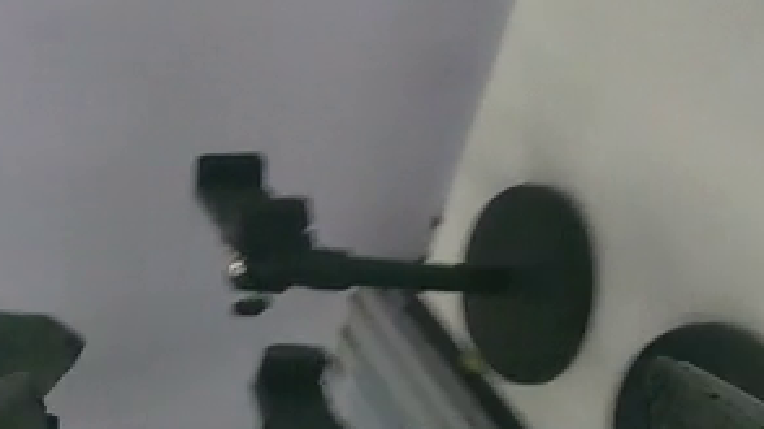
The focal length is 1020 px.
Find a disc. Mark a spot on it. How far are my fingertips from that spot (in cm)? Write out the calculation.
Where the fingertips would meet: pixel (349, 383), depth ≈ 14.9 cm
Disc: pixel (526, 328), depth ≈ 55.2 cm
Forward = object depth − fingertip depth = 55.2 − 14.9 = 40.3 cm
Right of the fingertips ≈ 9.2 cm
Down from the fingertips ≈ 1.8 cm
Distance = √(forward² + right² + down²) = √(40.3² + 9.2² + 1.8²) = 41.4 cm
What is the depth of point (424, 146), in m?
0.72
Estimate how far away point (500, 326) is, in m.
0.57
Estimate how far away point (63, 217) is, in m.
0.65
